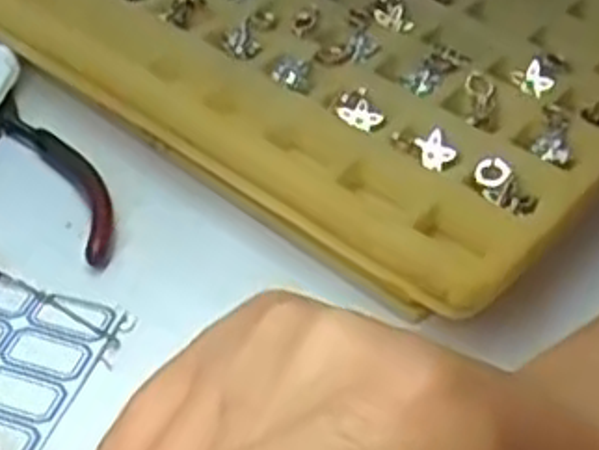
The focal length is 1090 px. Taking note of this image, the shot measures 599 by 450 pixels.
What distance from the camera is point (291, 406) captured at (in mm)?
154

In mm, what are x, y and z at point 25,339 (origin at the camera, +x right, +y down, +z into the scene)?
(-73, 30, 292)

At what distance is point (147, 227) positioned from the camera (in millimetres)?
328

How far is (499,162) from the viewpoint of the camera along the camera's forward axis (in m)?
0.300

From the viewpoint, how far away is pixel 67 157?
344mm

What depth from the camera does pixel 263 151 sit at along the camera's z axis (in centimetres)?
30.1

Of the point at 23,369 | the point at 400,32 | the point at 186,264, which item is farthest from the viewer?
the point at 400,32

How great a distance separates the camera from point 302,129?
31.5cm

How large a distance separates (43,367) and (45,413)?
0.015 meters

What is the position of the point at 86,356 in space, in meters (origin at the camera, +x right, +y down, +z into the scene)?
(-0.056, 0.034, 0.289)

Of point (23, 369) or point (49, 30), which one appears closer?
point (23, 369)

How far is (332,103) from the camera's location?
1.071 ft

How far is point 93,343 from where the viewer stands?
29.2cm

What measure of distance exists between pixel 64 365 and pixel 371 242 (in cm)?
8.6

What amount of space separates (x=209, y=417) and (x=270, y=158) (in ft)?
0.438

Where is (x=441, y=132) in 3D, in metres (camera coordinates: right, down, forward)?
(0.040, -0.026, 0.306)

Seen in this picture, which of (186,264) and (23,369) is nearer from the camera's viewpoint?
(23,369)

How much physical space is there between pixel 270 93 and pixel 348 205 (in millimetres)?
54

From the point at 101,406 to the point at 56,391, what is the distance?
0.040ft

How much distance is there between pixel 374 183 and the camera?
304mm

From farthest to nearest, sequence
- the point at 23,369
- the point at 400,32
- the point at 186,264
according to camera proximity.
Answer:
the point at 400,32, the point at 186,264, the point at 23,369

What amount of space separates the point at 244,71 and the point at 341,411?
0.652 feet

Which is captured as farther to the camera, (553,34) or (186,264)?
(553,34)
